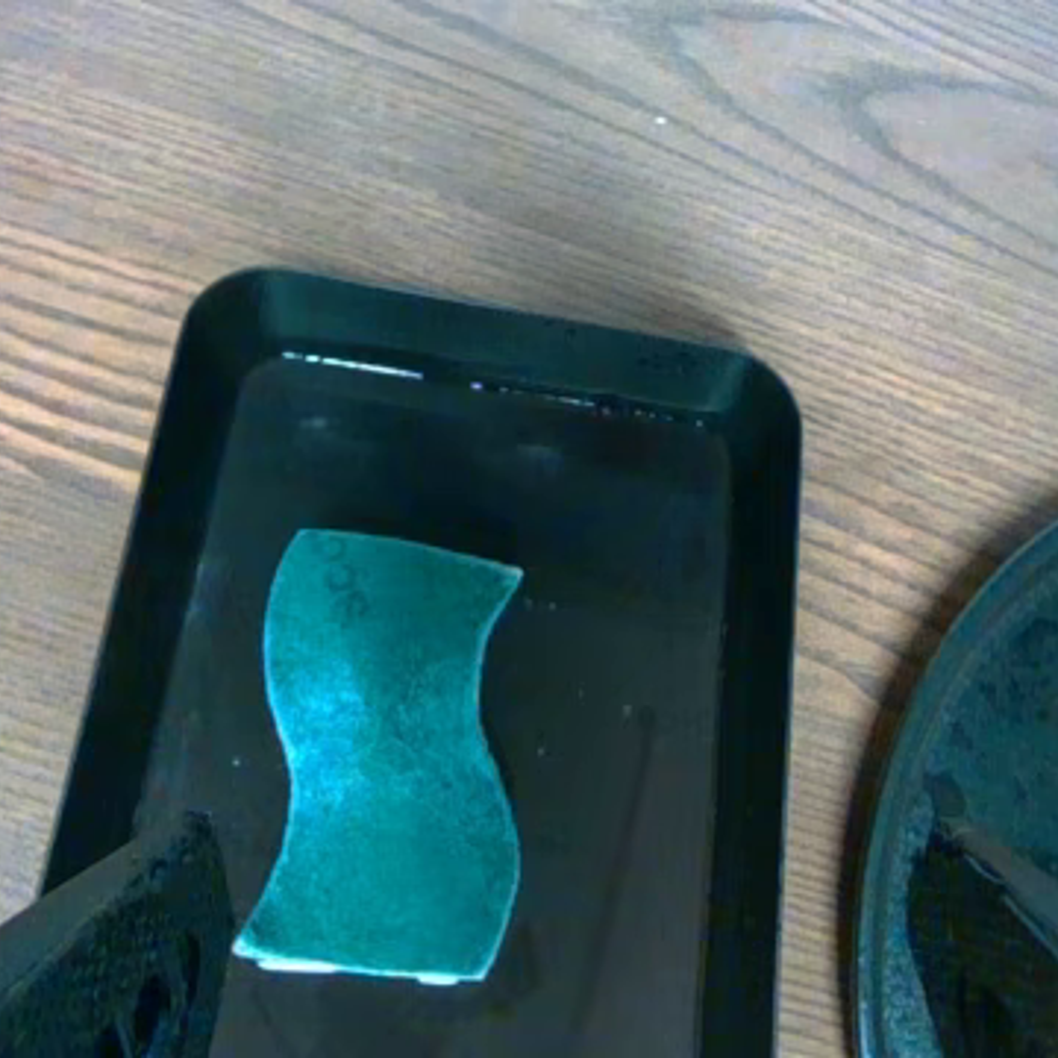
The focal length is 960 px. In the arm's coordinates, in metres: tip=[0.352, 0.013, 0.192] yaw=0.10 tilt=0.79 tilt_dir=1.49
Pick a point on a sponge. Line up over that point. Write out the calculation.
Sponge: at (383, 906)
Where the gripper would land: (453, 853)
Gap right in the image ≈ -0.017 m
Gap up in the image ≈ -0.013 m
Image right, in the arm's axes = (cos(yaw), sin(yaw)) = (cos(0.10), sin(0.10)) = (0.995, 0.100)
Image up, in the arm's axes = (-sin(yaw), cos(yaw)) = (-0.100, 0.995)
Move = gap right × image right + gap up × image up = -0.017 × (0.995, 0.100) + (-0.013) × (-0.100, 0.995) = (-0.016, -0.015) m
Target = tip + move = (0.352, 0.013) + (-0.016, -0.015) = (0.336, -0.002) m
Length of the move = √((-0.016)² + (-0.015)²) = 0.022 m
Lined up to begin with (within 0.02 m)? 0.022 ≥ 0.02, so no
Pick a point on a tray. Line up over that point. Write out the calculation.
Tray: at (553, 445)
Where the gripper would land: (453, 853)
Gap right in the image ≈ 0.028 m
Gap up in the image ≈ 0.131 m
Image right, in the arm's axes = (cos(yaw), sin(yaw)) = (cos(0.10), sin(0.10)) = (0.995, 0.100)
Image up, in the arm's axes = (-sin(yaw), cos(yaw)) = (-0.100, 0.995)
Move = gap right × image right + gap up × image up = 0.028 × (0.995, 0.100) + 0.131 × (-0.100, 0.995) = (0.015, 0.133) m
Target = tip + move = (0.352, 0.013) + (0.015, 0.133) = (0.367, 0.146) m
Length of the move = √(0.015² + 0.133²) = 0.134 m
Lined up to begin with (within 0.02 m)? 0.134 ≥ 0.02, so no
